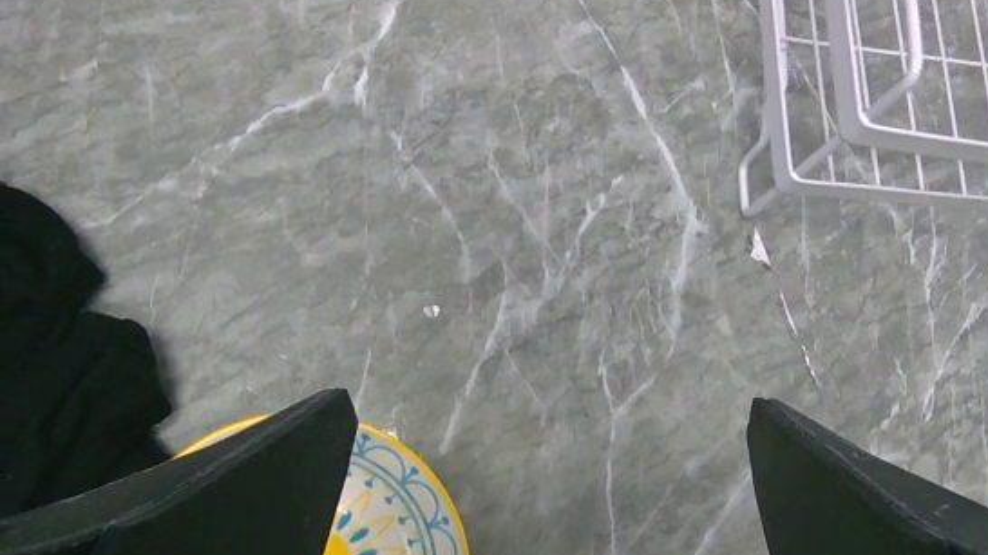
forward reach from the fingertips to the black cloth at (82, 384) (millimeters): 70
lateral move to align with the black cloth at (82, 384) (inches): 7 left
